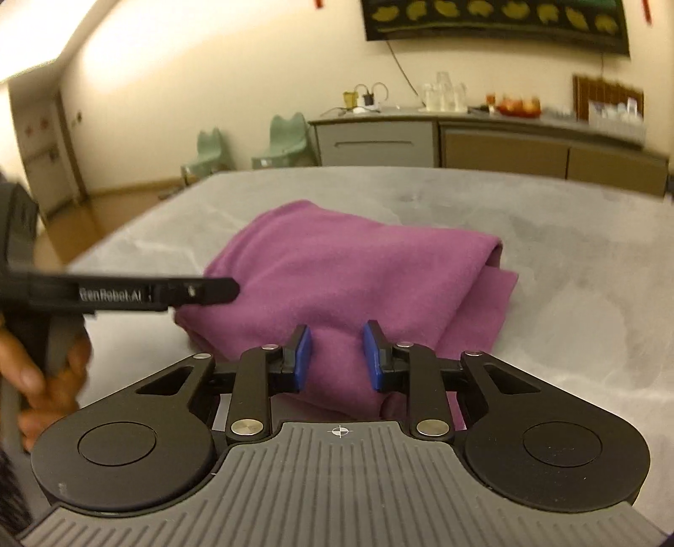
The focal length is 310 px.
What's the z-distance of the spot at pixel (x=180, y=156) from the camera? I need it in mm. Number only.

2203

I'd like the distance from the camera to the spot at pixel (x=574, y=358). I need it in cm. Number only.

19.5

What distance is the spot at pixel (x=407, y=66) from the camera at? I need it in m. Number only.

1.282

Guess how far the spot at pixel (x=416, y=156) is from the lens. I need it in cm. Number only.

127.4

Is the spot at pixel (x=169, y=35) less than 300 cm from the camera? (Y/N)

Y

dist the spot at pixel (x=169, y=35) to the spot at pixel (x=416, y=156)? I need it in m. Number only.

2.092

